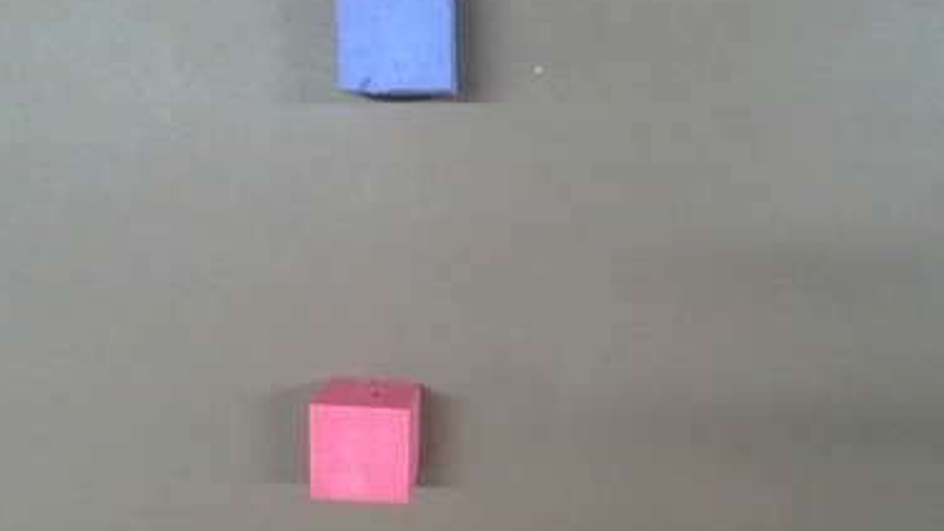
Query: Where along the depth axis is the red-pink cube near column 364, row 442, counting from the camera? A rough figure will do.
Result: About 574 mm
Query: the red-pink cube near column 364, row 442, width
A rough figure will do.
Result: About 65 mm
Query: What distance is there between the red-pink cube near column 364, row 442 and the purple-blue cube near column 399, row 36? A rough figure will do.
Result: About 229 mm
